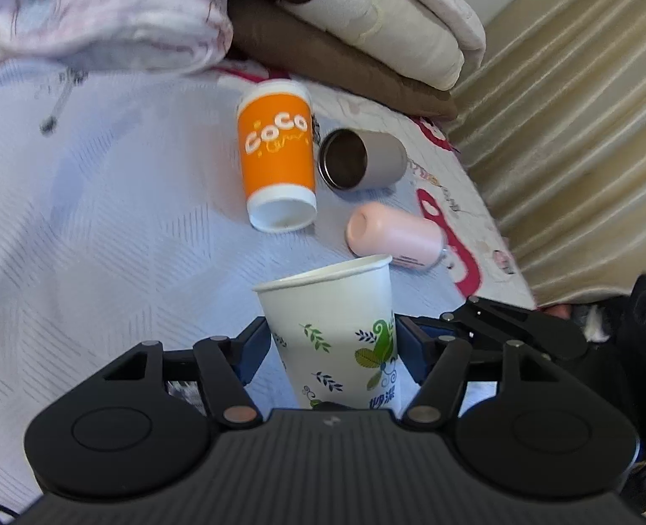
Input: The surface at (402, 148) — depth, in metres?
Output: about 0.370 m
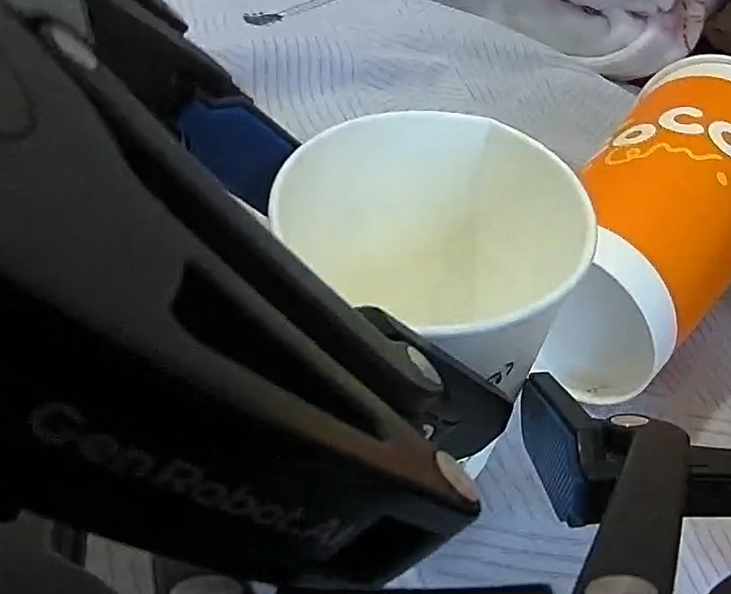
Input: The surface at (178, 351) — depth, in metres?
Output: about 0.052 m
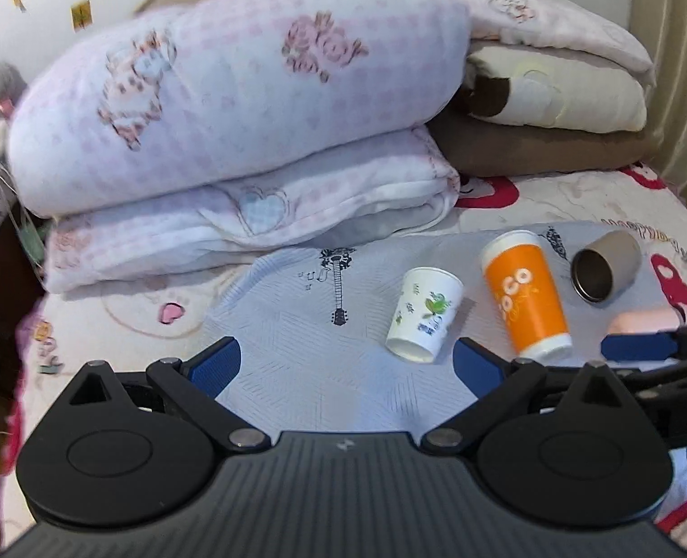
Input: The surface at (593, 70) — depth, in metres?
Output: about 0.405 m
